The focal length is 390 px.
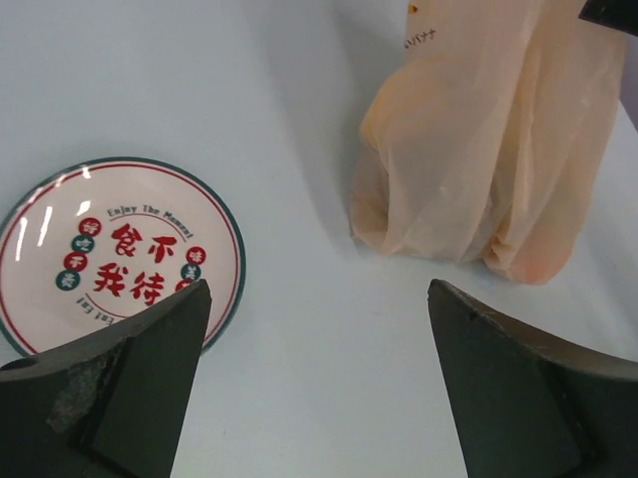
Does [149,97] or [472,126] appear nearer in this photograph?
[472,126]

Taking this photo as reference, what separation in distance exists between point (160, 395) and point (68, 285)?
0.279m

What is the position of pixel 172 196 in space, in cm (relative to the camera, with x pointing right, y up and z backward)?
(-13.9, 4.0, -36.8)

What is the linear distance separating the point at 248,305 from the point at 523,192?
0.272 m

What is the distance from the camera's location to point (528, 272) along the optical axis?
0.432 metres

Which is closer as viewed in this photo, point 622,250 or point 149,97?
point 149,97

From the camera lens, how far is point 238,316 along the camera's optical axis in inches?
14.31

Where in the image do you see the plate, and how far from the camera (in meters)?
(118, 250), 0.345 meters

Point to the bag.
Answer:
(481, 160)

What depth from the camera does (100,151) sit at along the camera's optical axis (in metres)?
0.363

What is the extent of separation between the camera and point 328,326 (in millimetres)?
390

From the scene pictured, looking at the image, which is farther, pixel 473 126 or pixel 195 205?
pixel 195 205

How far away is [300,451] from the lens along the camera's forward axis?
1.145 feet

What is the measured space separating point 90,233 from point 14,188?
7.1cm

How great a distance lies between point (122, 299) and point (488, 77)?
34.7cm

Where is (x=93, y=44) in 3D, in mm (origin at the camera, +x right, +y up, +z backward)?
(-226, 194, -389)

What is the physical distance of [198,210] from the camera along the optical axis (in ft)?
1.216

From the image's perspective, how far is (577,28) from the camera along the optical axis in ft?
0.888

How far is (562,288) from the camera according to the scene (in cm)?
51.1
